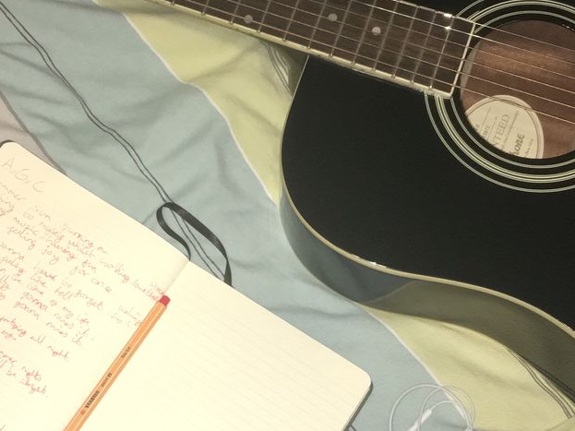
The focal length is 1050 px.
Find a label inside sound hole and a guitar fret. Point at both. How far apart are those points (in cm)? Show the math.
Label inside sound hole: pixel (508, 125), depth: about 75.0 cm
Guitar fret: pixel (423, 52), depth: about 74.3 cm
Gap across the image: about 8.0 cm
Depth gap = 75.0 - 74.3 = 0.7 cm
Distance = sqrt(gap across the image^2 + depth gap^2) = sqrt(8.0^2 + 0.7^2) = 8.0 cm
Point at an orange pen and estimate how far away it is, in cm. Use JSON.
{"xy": [90, 401], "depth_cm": 70.9}
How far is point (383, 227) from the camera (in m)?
0.719
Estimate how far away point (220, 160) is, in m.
0.788
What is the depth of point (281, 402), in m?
0.723
